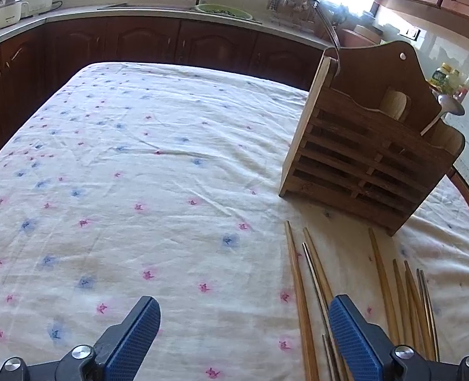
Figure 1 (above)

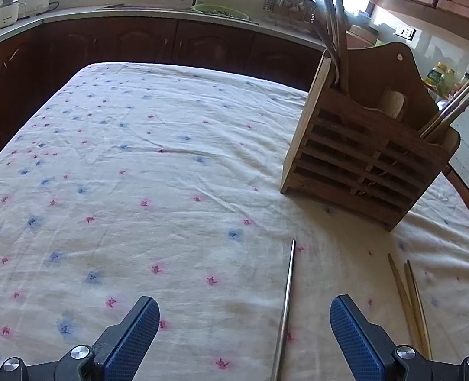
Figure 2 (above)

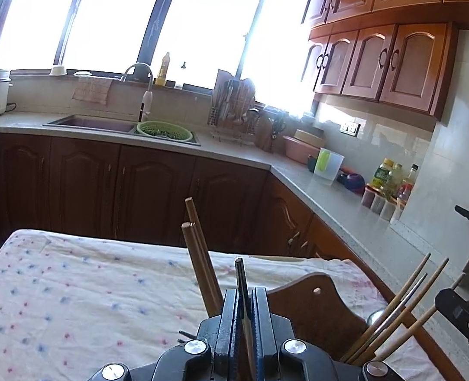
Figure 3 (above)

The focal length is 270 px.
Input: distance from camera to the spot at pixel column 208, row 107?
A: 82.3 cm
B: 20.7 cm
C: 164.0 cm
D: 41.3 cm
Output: C: 164.0 cm
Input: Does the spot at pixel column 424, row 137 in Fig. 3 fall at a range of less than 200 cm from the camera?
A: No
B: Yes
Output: B: Yes
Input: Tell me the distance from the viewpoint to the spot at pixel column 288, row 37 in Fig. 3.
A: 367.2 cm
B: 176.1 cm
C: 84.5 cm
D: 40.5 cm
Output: B: 176.1 cm
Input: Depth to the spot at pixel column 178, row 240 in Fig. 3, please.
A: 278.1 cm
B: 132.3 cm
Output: B: 132.3 cm
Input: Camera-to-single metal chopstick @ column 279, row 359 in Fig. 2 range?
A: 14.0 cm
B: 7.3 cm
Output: A: 14.0 cm
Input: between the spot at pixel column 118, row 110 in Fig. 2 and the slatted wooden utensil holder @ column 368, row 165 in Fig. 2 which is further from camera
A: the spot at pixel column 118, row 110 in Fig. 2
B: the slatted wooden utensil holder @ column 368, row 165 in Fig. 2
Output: A: the spot at pixel column 118, row 110 in Fig. 2
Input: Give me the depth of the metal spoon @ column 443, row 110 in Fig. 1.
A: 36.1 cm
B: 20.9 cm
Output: B: 20.9 cm
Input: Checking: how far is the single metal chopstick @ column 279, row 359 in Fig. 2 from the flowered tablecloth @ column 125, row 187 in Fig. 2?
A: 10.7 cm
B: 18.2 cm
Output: B: 18.2 cm
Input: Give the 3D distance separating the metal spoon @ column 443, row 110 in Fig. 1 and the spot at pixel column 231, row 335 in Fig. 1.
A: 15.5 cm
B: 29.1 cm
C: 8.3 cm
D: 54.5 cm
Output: B: 29.1 cm
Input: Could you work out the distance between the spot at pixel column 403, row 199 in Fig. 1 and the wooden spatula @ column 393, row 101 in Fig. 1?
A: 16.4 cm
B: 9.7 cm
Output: B: 9.7 cm
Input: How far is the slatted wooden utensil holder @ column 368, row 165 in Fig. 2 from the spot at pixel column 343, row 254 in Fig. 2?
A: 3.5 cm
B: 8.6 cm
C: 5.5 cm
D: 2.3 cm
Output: B: 8.6 cm
